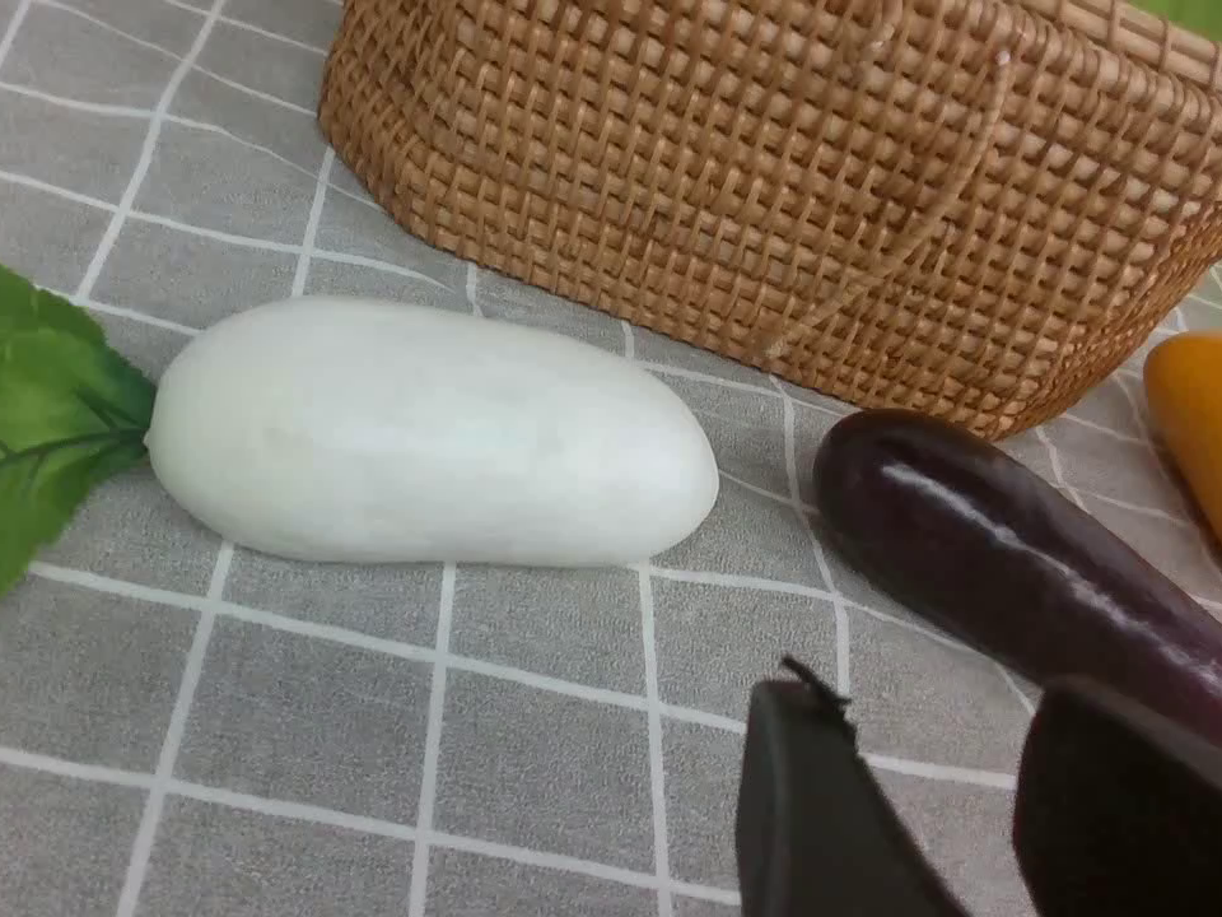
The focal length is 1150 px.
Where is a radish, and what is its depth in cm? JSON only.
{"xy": [371, 431], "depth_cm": 21.7}
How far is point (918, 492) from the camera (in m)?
0.27
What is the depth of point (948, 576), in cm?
27.1
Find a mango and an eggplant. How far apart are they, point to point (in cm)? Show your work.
Mango: at (1214, 371), depth ≈ 36.2 cm
Eggplant: at (948, 524), depth ≈ 26.6 cm
Difference in the image plane ≈ 12.9 cm
Depth difference = 36.2 - 26.6 = 9.6 cm
Straight-line distance = √(difference in the image plane² + depth difference²) = √(12.9² + 9.6²) = 16.1 cm
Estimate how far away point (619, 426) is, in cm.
23.7
